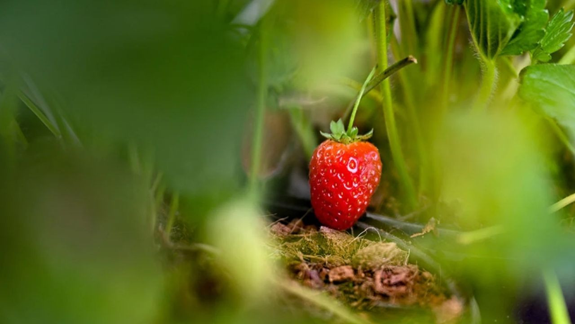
The red strawberry located at <342, 176> is approximately 0.029 meters in width.
Tip to tip, the strawberry stem located at <359, 99> measures about 0.028 meters.
Comparing the red strawberry located at <342, 176> and the green calyx, the one that measures more along its longest axis is the red strawberry.
The red strawberry located at <342, 176> and the strawberry stem located at <359, 99> are 0.040 meters apart.
